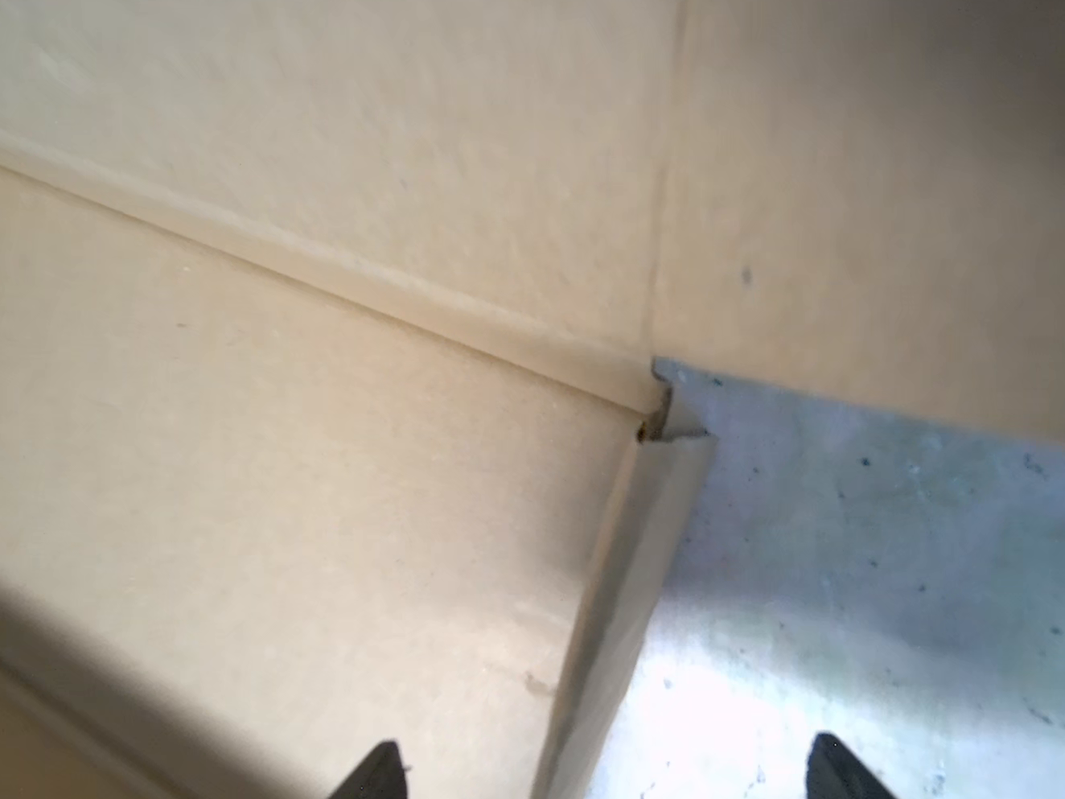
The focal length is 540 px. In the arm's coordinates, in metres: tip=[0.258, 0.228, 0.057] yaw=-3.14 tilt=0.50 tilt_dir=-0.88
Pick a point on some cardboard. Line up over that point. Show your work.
Cardboard: pixel (256, 511)
Spot straight below the gripper: (650, 657)
Error right in the image ~ -0.117 m
Error up in the image ~ 0.029 m
Image right, in the arm's axes = (cos(yaw), sin(yaw)) = (cos(-3.14), sin(-3.14)) = (-1.000, -0.002)
Image up, in the arm's axes = (-sin(yaw), cos(yaw)) = (0.002, -1.000)
Move = error right * image right + error up * image up = -0.117 * (-1.000, -0.002) + 0.029 * (0.002, -1.000) = (0.117, -0.029) m
Goal = tip + move = (0.258, 0.228) + (0.117, -0.029) = (0.375, 0.199) m
Length of the move = sqrt(0.117**2 + (-0.029)**2) = 0.121 m
Lined up before moving (within 0.02 m)? 0.121 >= 0.02, so no
